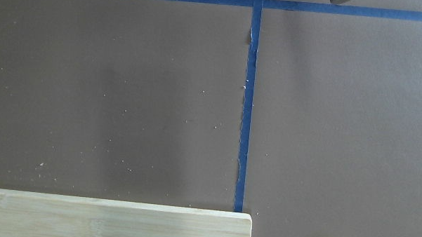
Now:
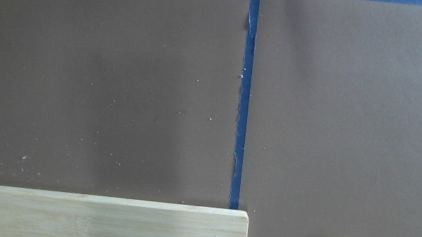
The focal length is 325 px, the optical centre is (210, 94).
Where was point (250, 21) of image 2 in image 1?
[252, 36]
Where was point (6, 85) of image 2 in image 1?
[25, 97]
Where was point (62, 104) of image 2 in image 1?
[77, 114]
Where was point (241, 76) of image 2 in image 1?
[244, 87]
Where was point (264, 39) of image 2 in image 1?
[265, 53]
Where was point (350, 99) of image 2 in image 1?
[346, 108]
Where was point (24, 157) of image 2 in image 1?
[41, 164]
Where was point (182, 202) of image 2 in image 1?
[189, 205]
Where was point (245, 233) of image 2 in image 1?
[249, 234]
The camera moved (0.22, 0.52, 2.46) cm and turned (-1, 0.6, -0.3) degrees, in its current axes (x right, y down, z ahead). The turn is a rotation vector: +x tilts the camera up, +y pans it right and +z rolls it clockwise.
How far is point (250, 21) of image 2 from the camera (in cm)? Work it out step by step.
In image 1: (252, 36)
Lens distortion: small
Without the rotation = (252, 36) rotated by (1, -0.6, 0.3) degrees = (249, 30)
Shift in y = 30 − 21 = 9 px, too small to triangulate
Estimated depth ≈ 34.2 cm
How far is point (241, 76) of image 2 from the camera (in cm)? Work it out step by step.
In image 1: (244, 87)
Lens distortion: small
Without the rotation = (244, 87) rotated by (1, -0.6, 0.3) degrees = (241, 82)
Shift in y = 82 − 76 = 6 px, too small to triangulate
Estimated depth ≈ 34.6 cm
